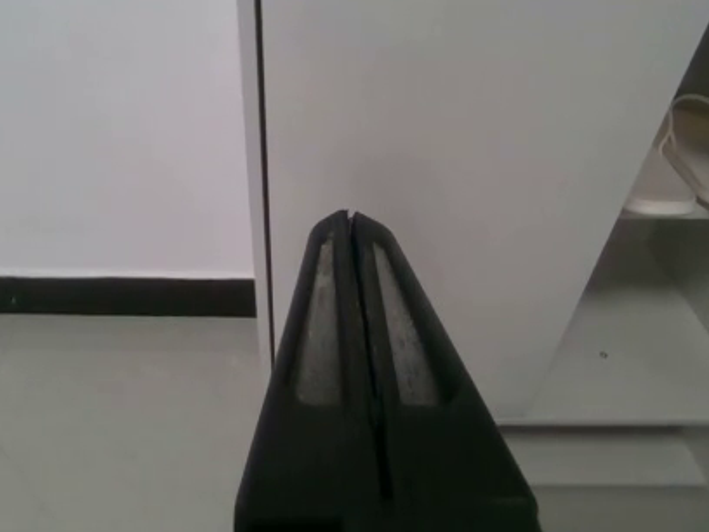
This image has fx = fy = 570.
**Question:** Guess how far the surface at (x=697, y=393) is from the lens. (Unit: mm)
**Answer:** 550

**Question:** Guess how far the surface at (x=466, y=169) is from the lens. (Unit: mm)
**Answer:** 329

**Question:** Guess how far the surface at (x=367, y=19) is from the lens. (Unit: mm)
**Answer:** 266

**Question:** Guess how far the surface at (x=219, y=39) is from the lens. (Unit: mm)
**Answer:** 504

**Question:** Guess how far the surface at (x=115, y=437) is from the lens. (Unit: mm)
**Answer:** 598

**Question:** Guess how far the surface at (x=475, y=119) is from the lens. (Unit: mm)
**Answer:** 308

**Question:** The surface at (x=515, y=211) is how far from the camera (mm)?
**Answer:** 354

